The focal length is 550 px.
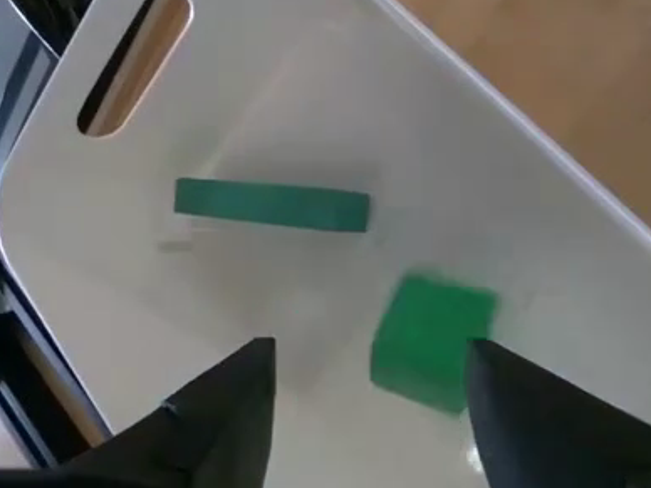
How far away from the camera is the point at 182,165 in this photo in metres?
0.216

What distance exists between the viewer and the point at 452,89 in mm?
186

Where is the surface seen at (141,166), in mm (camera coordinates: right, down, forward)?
(-69, -29, 205)

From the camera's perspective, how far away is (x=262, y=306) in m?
0.222

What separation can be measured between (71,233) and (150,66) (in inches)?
2.56

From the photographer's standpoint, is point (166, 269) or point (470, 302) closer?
point (470, 302)

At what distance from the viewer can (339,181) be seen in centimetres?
20.7

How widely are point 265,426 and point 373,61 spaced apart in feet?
0.488

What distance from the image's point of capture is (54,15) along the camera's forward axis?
0.800ft

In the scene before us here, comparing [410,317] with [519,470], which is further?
[410,317]

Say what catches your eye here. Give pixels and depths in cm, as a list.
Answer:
- long green block (272,205): 19.9 cm
- small green block (432,342): 18.7 cm

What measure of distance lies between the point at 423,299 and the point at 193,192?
0.312ft

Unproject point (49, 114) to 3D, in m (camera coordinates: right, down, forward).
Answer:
(-0.088, -0.041, 0.175)

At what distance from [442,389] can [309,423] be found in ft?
0.184

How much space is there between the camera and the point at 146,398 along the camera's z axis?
17.1 cm

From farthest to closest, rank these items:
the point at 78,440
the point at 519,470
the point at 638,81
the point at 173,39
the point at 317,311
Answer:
the point at 78,440, the point at 317,311, the point at 173,39, the point at 638,81, the point at 519,470

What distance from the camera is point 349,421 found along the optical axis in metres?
0.205

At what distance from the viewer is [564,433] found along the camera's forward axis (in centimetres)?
7.0
